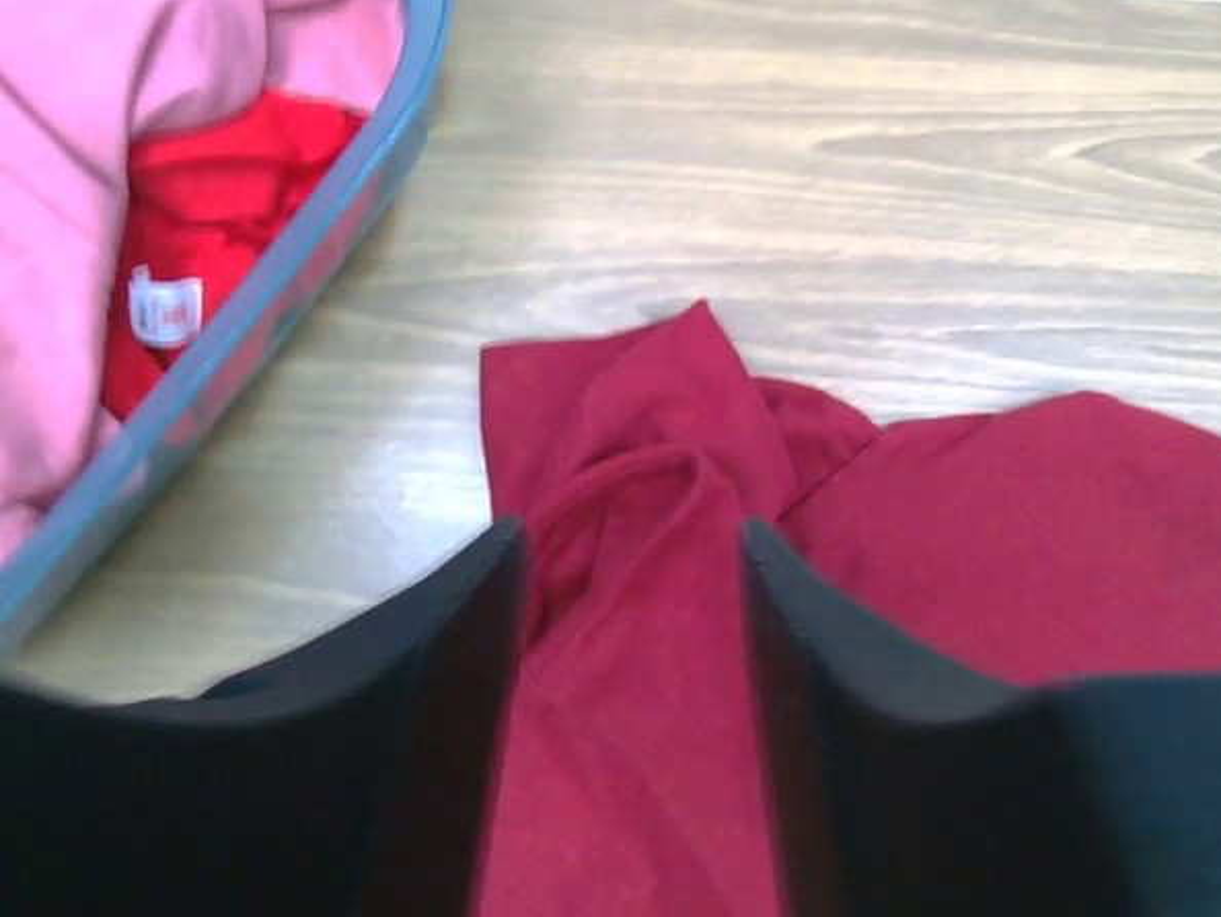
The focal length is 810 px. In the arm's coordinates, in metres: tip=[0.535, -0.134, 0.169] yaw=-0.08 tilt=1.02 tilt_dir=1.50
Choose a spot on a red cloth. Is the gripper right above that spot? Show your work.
Red cloth: pixel (1071, 535)
Going straight down, the gripper lands at: (646, 541)
Offset right in the image ~ 0.148 m
Offset up in the image ~ 0.001 m
Image right, in the arm's axes = (cos(yaw), sin(yaw)) = (cos(-0.08), sin(-0.08)) = (0.997, -0.080)
Image up, in the arm's axes = (-sin(yaw), cos(yaw)) = (0.080, 0.997)
Move = offset right * image right + offset up * image up = 0.148 * (0.997, -0.080) + 0.001 * (0.080, 0.997) = (0.148, -0.011) m
Target = tip + move = (0.535, -0.134) + (0.148, -0.011) = (0.683, -0.145) m
Length of the move = sqrt(0.148**2 + (-0.011)**2) = 0.148 m
Lined up (within 0.02 m)? 0.148 >= 0.02, so no
